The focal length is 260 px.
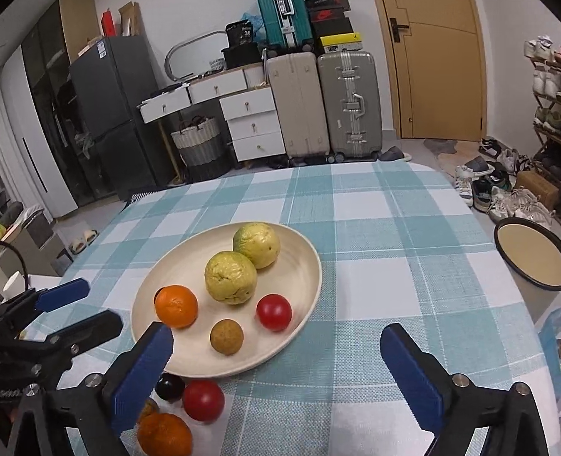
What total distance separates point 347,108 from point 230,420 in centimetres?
161.2

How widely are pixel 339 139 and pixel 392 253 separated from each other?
57.64 inches

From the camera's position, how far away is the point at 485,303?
0.172 meters

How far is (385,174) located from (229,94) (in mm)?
1445

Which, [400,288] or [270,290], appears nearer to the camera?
[400,288]

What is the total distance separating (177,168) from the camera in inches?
78.25

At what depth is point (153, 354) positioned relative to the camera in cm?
8.4

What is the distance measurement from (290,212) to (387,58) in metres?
1.969

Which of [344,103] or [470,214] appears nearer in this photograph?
[470,214]

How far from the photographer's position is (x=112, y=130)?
1.647 meters

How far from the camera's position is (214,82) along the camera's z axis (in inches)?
56.55

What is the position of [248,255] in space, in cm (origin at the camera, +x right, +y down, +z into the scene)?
(-3.1, 2.6, 24.3)

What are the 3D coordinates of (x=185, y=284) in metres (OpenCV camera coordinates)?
(-0.108, 0.062, 0.272)

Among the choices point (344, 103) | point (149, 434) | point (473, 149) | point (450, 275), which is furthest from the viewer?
point (473, 149)

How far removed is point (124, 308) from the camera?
0.265m

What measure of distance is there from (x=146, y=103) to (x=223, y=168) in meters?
0.791

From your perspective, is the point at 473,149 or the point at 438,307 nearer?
the point at 438,307

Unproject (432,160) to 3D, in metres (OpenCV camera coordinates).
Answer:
(1.050, -0.495, 1.507)

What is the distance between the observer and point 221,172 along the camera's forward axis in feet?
6.014

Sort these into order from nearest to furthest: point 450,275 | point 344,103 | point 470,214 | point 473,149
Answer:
point 450,275 → point 470,214 → point 344,103 → point 473,149

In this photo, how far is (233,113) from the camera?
1.551 meters

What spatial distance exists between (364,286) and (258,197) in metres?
0.251

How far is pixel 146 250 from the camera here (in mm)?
363
